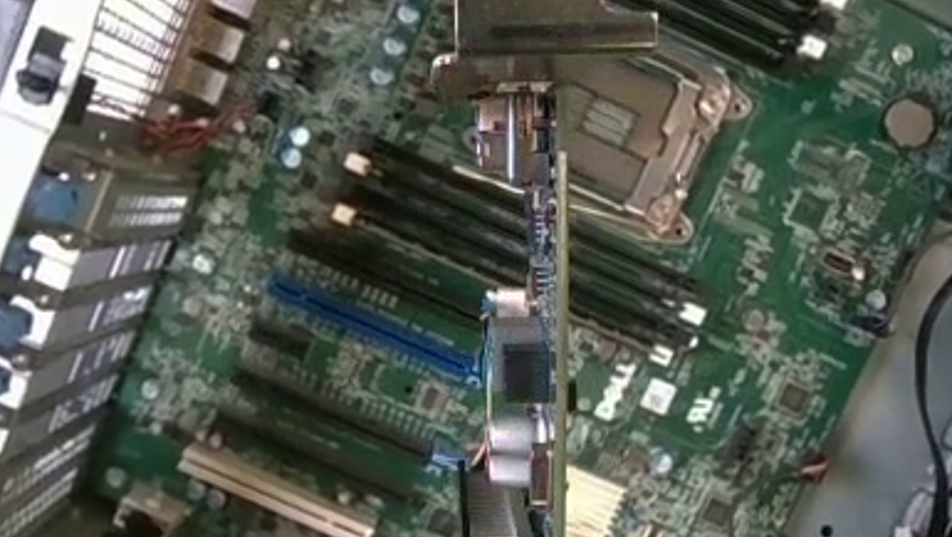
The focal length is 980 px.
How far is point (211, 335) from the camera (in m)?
0.409
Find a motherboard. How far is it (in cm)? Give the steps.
Pixel: (765, 169)
Endpoints: (210, 120), (844, 405)
Size in pixels = √((844 − 210)² + (405 − 120)²) = 695 px
Real size ≈ 28.9 cm
Distance from the camera = focal length × real size ÷ size in pixels = 980 × 28.9 ÷ 695 = 40.8 cm
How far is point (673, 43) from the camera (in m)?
0.393
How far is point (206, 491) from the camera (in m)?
0.413
